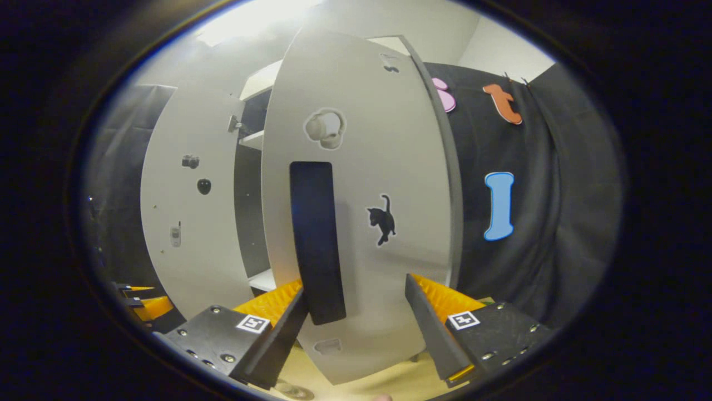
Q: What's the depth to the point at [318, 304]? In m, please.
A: 0.121
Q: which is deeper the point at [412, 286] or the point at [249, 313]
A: point at [412, 286]
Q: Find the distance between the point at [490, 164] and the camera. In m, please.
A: 0.521
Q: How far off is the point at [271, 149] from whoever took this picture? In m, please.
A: 0.128
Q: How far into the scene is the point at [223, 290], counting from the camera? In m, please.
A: 0.283
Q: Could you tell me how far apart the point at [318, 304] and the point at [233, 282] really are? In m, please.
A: 0.365
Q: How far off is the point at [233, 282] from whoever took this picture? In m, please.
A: 0.325
